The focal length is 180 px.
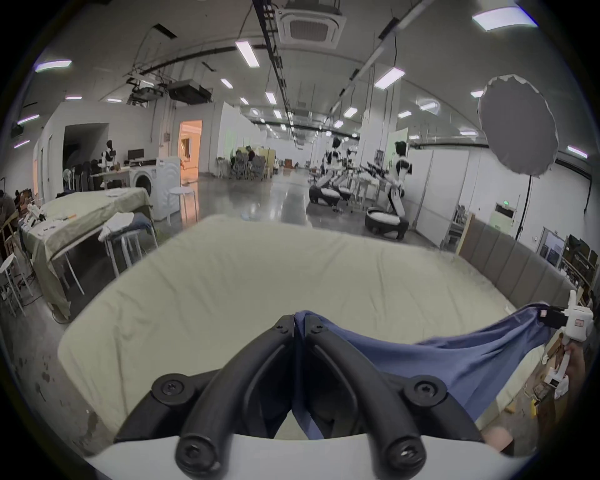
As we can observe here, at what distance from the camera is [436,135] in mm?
6602

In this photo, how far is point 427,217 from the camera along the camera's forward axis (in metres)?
2.939

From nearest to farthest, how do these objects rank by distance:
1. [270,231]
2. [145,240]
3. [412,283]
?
[412,283]
[270,231]
[145,240]

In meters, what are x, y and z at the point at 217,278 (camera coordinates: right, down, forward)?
(-0.274, 0.123, 0.535)

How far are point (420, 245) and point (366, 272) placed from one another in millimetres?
2663

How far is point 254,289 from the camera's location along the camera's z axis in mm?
523

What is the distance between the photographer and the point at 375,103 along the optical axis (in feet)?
15.207

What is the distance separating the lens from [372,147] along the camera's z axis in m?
5.308

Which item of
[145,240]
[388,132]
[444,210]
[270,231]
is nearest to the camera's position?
[270,231]

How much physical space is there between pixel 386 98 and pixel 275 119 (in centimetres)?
495.7

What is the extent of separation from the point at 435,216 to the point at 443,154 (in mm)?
1224

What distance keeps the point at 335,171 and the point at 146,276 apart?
3.985 m

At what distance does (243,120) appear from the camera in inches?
265.45

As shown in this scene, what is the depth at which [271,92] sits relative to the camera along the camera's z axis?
5.373 m

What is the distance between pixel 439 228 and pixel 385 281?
290.9cm

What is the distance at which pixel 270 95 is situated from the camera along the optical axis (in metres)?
5.573

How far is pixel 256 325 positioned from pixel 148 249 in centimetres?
170.4

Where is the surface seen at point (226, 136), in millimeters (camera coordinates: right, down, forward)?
(-3061, -4341, 6174)

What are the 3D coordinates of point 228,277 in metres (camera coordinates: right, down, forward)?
(-0.239, 0.123, 0.551)

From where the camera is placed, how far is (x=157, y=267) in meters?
0.508

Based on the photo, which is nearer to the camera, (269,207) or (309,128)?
(269,207)

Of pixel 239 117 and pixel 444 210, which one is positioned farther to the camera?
pixel 239 117

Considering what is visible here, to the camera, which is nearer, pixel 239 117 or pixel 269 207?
pixel 269 207
